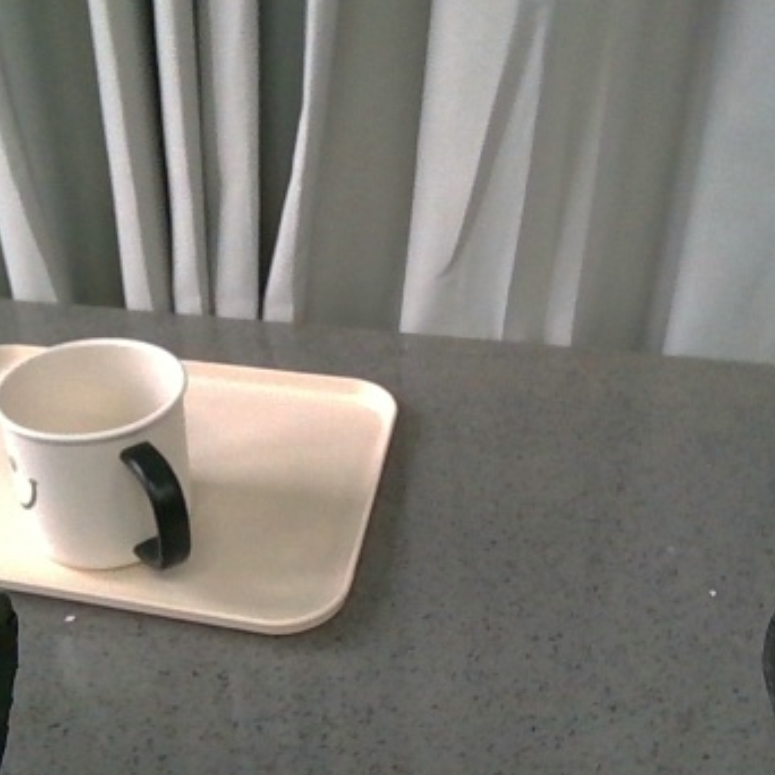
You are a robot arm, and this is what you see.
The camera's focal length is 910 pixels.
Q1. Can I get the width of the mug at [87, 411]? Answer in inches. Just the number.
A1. 3.3

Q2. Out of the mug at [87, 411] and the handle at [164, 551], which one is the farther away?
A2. mug

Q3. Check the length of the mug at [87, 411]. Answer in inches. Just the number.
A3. 4.7

